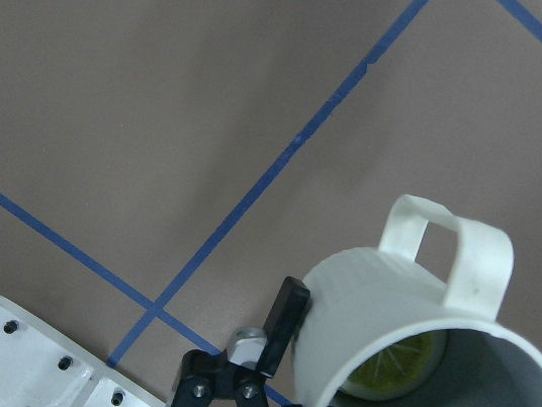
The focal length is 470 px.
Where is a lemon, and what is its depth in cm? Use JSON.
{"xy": [396, 376], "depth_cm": 22.7}
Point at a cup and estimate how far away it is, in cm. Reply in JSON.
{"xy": [376, 311], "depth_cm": 16.1}
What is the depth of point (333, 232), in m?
0.413
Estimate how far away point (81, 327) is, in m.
0.446
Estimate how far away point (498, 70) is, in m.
0.372
